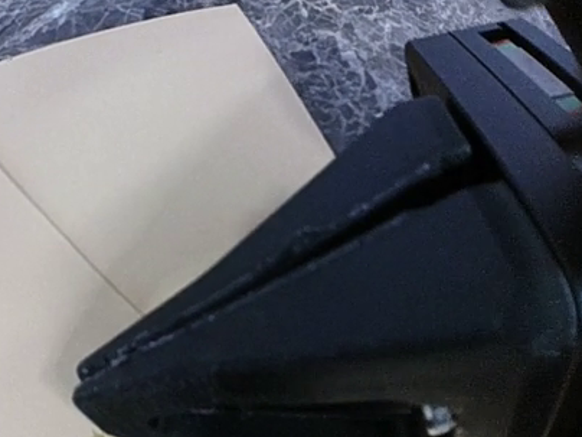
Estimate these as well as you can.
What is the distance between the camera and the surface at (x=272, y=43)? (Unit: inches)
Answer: Approximately 5.6 in.
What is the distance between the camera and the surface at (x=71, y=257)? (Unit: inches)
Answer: Approximately 3.9 in.
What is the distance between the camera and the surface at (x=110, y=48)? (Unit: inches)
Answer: Approximately 4.8 in.
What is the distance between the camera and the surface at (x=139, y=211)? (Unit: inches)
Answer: Approximately 4.3 in.
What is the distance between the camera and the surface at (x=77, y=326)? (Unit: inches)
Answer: Approximately 3.7 in.
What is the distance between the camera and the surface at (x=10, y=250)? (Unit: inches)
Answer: Approximately 3.7 in.
